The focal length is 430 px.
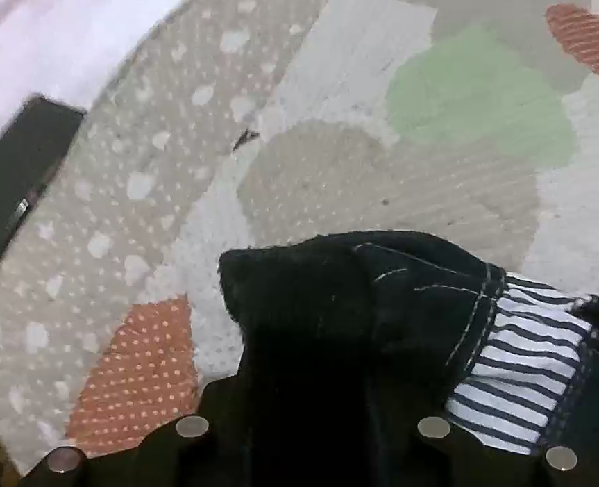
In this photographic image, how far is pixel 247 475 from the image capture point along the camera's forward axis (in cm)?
7.1

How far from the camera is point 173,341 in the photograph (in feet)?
0.571

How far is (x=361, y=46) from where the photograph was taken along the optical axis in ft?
0.676

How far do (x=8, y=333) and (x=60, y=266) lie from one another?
5.0 centimetres

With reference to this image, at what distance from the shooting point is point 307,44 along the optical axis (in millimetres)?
212

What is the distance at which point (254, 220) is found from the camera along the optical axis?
186 millimetres

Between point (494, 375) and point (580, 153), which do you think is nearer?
point (494, 375)

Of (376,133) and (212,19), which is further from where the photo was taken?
(212,19)

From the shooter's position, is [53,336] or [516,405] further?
[53,336]

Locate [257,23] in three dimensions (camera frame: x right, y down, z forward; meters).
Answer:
(-0.024, -0.126, 0.221)

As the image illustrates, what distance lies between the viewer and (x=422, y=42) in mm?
201

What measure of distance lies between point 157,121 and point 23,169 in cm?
9.9

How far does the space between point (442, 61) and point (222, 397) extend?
0.188m

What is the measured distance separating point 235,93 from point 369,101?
6.9 centimetres

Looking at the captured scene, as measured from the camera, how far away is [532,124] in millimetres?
176

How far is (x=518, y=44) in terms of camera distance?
7.52 inches

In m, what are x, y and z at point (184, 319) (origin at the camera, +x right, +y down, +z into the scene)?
(-0.049, 0.032, 0.176)

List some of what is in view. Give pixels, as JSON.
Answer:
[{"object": "pants", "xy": [314, 346]}]
